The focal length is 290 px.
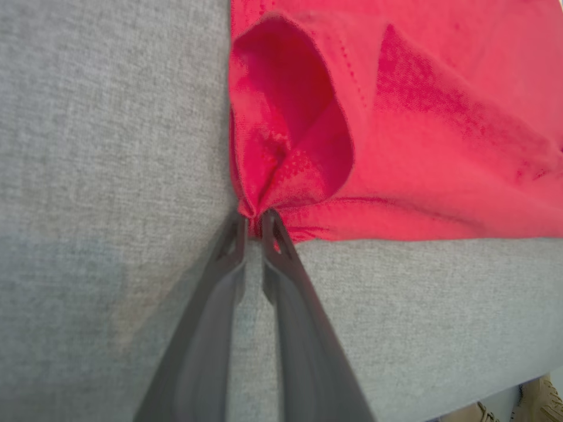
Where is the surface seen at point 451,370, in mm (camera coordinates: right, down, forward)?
(93, 88, 167)

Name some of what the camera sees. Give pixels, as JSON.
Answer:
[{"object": "boot", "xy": [544, 401]}]

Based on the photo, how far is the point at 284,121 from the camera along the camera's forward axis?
99mm

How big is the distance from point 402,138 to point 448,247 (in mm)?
63

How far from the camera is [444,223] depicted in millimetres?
148

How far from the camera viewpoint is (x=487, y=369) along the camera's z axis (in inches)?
7.42

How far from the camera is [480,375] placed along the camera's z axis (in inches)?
7.31

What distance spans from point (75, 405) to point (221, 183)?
0.078 m

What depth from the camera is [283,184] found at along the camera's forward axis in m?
0.095

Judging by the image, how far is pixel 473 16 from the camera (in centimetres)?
15.4

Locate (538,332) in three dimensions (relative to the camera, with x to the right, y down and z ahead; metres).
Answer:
(0.182, 0.087, 0.218)

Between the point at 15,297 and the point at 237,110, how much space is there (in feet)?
0.268

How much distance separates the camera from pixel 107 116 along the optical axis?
0.073 m

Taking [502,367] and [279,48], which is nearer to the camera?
[279,48]

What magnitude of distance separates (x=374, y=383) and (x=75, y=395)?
120 mm

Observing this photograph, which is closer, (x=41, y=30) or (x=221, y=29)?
(x=41, y=30)

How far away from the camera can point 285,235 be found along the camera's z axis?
87mm

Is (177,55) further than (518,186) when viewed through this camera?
No
